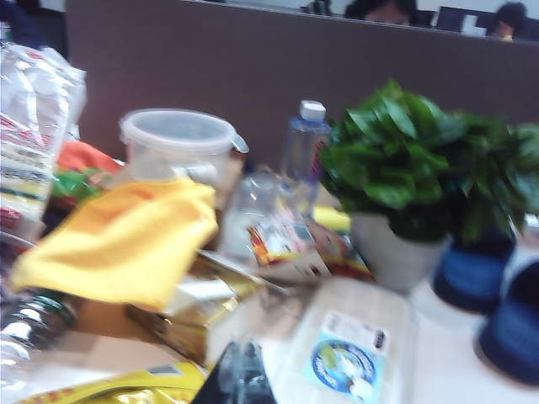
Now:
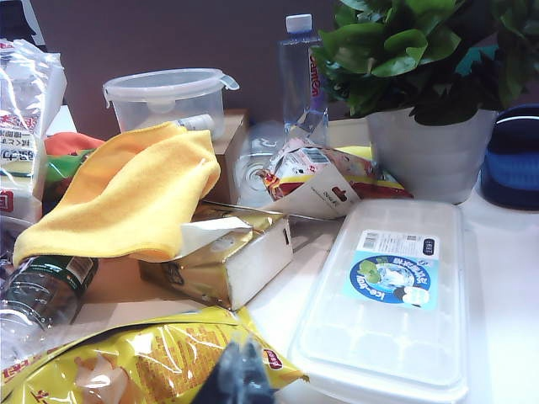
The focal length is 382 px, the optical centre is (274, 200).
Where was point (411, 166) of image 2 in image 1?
[379, 256]
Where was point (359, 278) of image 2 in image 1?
[318, 360]
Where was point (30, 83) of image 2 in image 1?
[53, 100]
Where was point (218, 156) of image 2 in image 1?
[217, 211]
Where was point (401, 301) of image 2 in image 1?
[348, 391]
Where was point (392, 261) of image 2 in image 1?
[347, 348]
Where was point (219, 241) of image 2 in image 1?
[205, 303]
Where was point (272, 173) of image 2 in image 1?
[260, 237]
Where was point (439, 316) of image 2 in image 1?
out of view
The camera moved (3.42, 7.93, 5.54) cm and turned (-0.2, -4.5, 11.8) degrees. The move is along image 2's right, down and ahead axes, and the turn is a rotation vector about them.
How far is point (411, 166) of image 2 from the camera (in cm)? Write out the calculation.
Match in image 1: (379, 256)
Lens distortion: small
With the camera's turn undone = (379, 256) rotated by (0.2, 4.5, -11.8) degrees = (421, 230)
Shift in y = 230 - 166 = 64 px
Pixels from centre = 230 - 200 = 30 px
Depth = (focal length * move down - pixels from centre * move ahead) / shift = (382 * 7.93 - 30 * 5.54) / 64 = (3029.26 - 166.2) / 64 = 2863.06 / 64 = 44.7 cm
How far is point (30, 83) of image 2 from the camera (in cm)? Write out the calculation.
Match in image 1: (53, 100)
Lens distortion: small
With the camera's turn undone = (53, 100) rotated by (0.2, 4.5, -11.8) degrees = (76, 145)
Shift in y = 145 - 83 = 62 px
Pixels from centre = 145 - 200 = -55 px
Depth = (focal length * move down - pixels from centre * move ahead) / shift = (382 * 7.93 - (-55) * 5.54) / 62 = (3029.26 - (-304.7)) / 62 = 3333.96 / 62 = 53.8 cm
